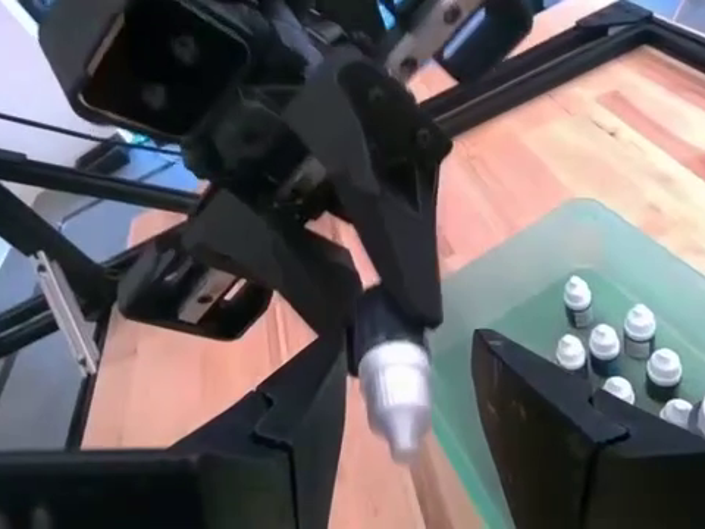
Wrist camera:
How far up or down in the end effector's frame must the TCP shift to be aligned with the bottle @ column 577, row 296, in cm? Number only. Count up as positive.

-8.1

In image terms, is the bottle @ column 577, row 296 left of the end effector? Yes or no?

No

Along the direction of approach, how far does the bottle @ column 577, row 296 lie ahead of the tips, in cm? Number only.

21.0

